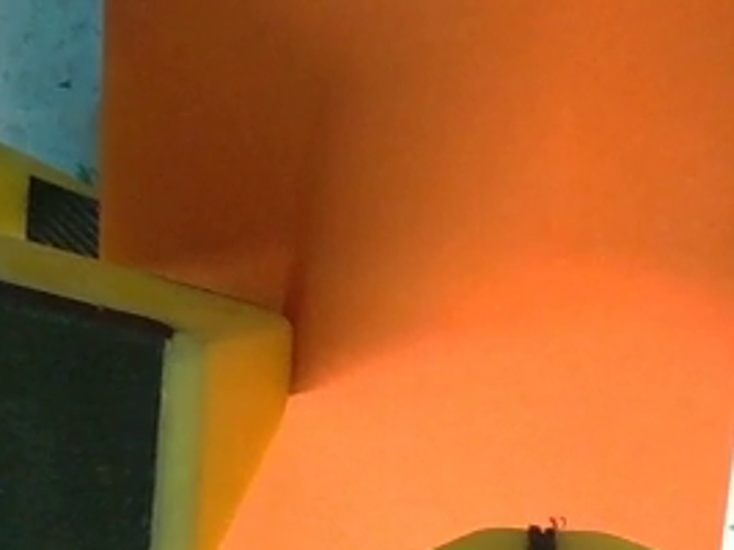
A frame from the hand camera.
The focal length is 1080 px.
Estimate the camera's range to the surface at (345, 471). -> Around 15.5 cm.
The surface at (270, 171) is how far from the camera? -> Around 14.9 cm.
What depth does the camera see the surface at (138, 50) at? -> Around 15.5 cm.
